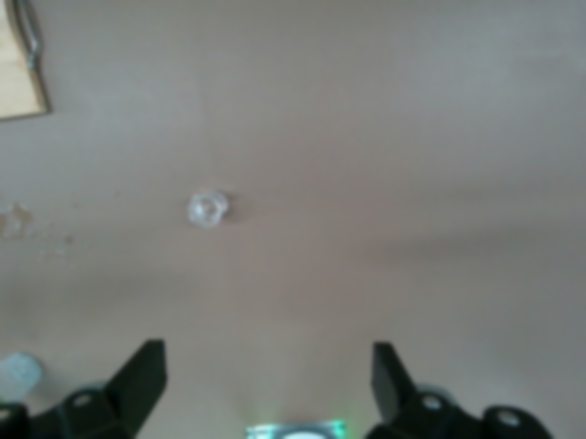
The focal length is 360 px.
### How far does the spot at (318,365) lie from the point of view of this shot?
66.2 centimeters

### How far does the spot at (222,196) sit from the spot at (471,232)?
41.8 centimeters

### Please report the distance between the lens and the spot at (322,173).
56.7 centimeters

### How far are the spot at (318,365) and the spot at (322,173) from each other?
36.0 centimeters

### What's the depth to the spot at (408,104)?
53.8 centimeters

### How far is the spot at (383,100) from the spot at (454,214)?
22.1 centimeters

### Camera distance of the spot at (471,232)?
59.0 centimeters

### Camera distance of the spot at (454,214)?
58.2 centimeters

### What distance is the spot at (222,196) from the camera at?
57.9 centimeters

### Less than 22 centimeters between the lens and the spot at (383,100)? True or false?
False

